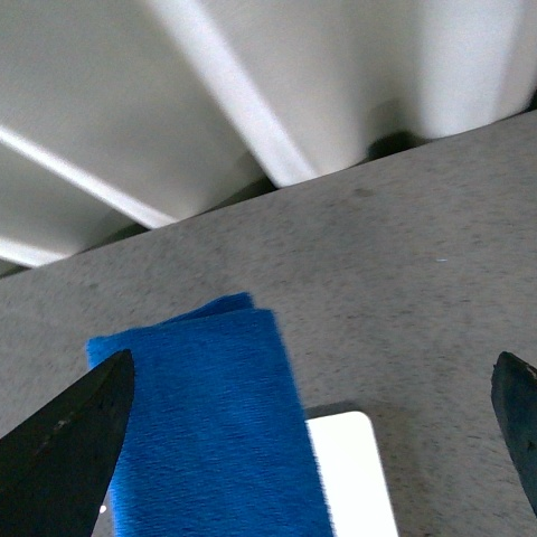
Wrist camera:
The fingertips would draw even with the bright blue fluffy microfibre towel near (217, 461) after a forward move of 0.06 meters.
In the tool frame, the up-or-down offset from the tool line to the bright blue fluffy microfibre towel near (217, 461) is 0.10 meters down.
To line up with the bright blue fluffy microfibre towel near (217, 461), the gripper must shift left.
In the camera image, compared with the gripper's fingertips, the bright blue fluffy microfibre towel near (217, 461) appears lower.
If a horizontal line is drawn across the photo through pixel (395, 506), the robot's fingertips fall above it.
